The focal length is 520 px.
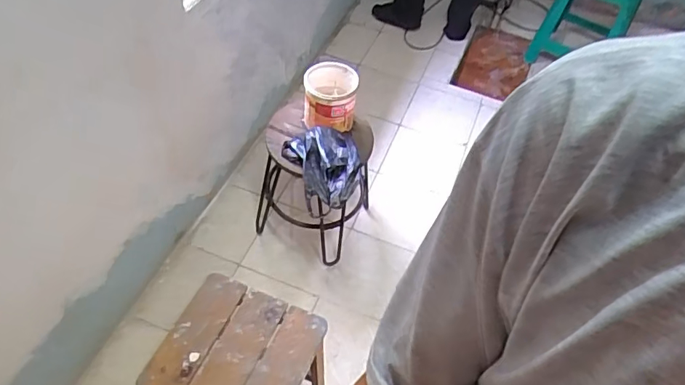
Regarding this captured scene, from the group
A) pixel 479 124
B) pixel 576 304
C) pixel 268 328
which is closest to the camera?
pixel 576 304

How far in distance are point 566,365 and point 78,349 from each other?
153.0cm

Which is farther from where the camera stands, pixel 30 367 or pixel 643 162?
pixel 30 367

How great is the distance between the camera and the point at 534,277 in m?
0.266

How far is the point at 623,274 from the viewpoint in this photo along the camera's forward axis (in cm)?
22.9

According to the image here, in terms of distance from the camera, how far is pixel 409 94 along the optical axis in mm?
2594

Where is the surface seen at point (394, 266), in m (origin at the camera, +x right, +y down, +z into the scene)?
(0.184, 0.264, 1.843)

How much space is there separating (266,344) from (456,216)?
87.6 centimetres

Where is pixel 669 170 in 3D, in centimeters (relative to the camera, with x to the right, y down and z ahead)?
(13.8, -0.9, 21.9)

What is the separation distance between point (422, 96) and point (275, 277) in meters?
1.295

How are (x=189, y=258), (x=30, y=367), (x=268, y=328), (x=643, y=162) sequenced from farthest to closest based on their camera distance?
(x=189, y=258) > (x=30, y=367) > (x=268, y=328) > (x=643, y=162)

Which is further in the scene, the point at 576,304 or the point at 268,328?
the point at 268,328

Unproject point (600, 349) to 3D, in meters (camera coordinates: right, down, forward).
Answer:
(0.117, 0.071, 0.235)

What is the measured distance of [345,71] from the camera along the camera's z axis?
167.3 cm

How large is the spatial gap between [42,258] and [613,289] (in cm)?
147.1

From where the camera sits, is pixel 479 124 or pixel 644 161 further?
pixel 479 124

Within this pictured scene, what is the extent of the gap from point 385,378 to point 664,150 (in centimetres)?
27.2

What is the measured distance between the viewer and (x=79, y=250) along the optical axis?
147.2 cm

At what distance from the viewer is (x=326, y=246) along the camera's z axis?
1.879m

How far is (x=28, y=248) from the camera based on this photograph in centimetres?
132.6

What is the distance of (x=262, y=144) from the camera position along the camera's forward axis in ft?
7.234

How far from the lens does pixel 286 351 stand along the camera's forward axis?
1103mm

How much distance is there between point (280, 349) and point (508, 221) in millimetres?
908
